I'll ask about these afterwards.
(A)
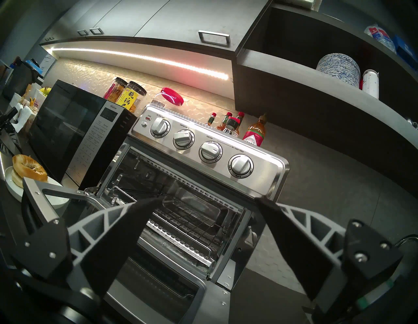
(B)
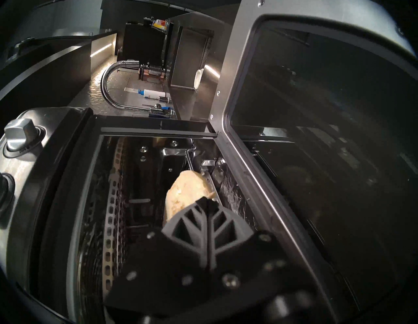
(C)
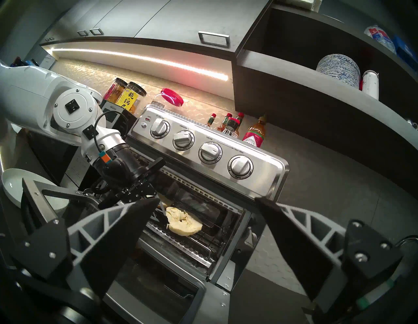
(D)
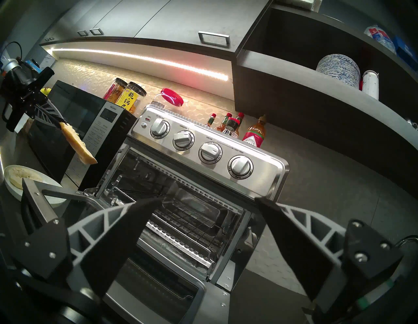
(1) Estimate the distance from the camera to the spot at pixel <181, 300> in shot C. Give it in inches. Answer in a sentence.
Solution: The distance between the lens and the spot at pixel <181, 300> in shot C is 11.1 inches.
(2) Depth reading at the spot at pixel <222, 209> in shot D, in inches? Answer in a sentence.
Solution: The photo places the spot at pixel <222, 209> in shot D at a depth of 13.1 inches.
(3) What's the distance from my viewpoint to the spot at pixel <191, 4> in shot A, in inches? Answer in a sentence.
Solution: Measured from the camera, the spot at pixel <191, 4> in shot A is 22.1 inches away.
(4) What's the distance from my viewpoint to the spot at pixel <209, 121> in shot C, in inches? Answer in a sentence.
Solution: Along the camera's viewing axis, the spot at pixel <209, 121> in shot C is 24.4 inches out.
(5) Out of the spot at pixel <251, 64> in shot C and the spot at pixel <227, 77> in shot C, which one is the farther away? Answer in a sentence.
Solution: For the spot at pixel <251, 64> in shot C versus the spot at pixel <227, 77> in shot C, the deeper object is the spot at pixel <227, 77> in shot C.
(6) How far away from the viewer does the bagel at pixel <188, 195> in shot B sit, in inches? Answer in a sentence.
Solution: The depth at the bagel at pixel <188, 195> in shot B is 5.5 inches.
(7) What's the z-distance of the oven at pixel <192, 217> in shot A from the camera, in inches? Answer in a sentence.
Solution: In camera coordinates, the oven at pixel <192, 217> in shot A has a depth of 14.1 inches.
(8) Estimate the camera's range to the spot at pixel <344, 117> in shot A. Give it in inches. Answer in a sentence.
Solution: The z-distance from the camera to the spot at pixel <344, 117> in shot A is 17.4 inches.
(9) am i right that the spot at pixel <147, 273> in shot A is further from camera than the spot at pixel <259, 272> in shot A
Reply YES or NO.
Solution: NO
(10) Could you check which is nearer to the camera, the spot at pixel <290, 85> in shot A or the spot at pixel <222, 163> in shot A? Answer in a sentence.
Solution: For the spot at pixel <290, 85> in shot A versus the spot at pixel <222, 163> in shot A, closer to the camera is the spot at pixel <222, 163> in shot A.
